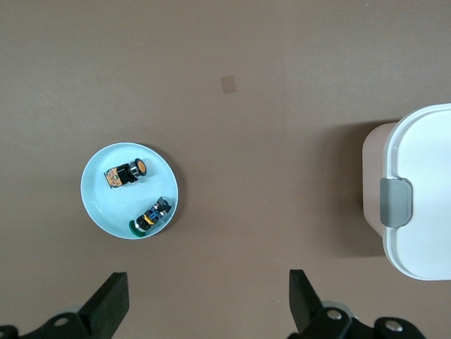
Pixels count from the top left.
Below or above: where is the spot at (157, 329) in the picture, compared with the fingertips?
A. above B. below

B

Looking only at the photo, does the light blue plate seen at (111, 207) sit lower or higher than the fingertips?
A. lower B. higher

B

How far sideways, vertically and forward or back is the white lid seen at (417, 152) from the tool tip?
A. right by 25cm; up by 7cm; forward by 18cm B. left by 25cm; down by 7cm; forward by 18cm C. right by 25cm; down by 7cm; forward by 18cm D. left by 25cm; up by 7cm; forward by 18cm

A

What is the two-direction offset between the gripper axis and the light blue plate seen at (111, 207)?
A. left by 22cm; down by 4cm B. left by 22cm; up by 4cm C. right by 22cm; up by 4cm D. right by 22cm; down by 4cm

A

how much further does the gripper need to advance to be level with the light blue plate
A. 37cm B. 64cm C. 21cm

A

